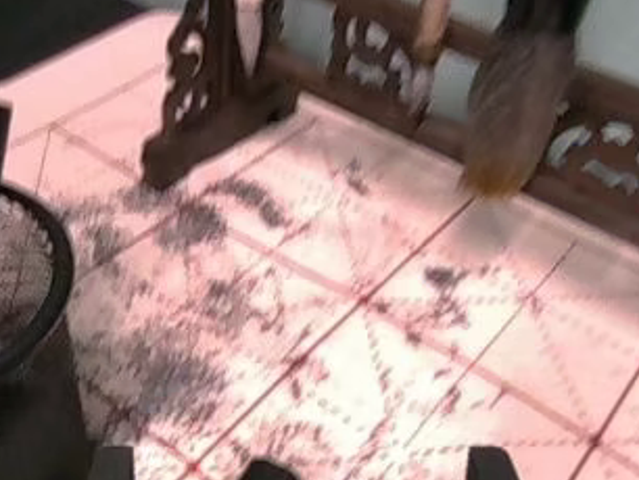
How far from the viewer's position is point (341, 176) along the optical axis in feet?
1.319

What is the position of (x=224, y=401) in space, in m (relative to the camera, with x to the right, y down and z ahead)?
(-0.034, 0.058, 0.296)

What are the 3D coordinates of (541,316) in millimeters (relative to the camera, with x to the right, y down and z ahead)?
(89, 31, 340)

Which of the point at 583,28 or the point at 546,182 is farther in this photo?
the point at 583,28

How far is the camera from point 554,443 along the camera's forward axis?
293 mm

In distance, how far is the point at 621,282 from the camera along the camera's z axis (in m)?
0.360

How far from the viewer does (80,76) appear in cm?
45.8

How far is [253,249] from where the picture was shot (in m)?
0.359

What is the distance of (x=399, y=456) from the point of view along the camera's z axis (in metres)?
0.285

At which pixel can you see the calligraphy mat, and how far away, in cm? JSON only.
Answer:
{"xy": [477, 318], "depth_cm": 33.6}

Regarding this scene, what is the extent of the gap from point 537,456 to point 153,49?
12.74 inches

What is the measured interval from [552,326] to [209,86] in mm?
186

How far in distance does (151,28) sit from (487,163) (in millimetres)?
290

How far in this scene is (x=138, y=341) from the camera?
1.033 ft

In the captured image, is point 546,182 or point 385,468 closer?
point 385,468

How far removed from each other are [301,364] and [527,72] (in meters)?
0.132

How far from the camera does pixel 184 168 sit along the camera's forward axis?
0.394 meters

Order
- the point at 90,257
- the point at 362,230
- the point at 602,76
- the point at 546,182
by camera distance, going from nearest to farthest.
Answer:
the point at 602,76 → the point at 546,182 → the point at 90,257 → the point at 362,230
